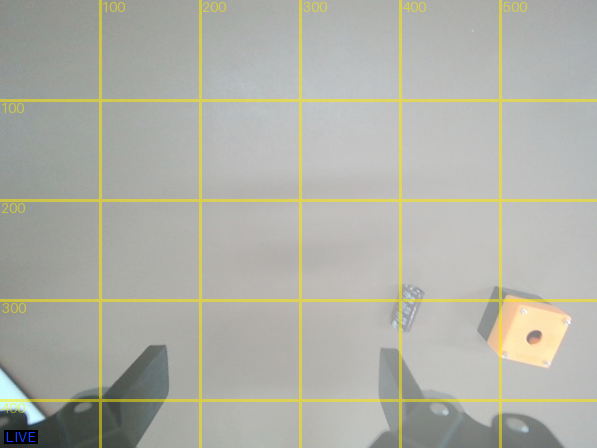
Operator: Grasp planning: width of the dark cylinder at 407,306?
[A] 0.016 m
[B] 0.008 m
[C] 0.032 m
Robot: [C]
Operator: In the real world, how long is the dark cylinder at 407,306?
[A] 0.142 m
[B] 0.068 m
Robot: [B]
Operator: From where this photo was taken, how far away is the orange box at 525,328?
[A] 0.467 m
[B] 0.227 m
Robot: [A]
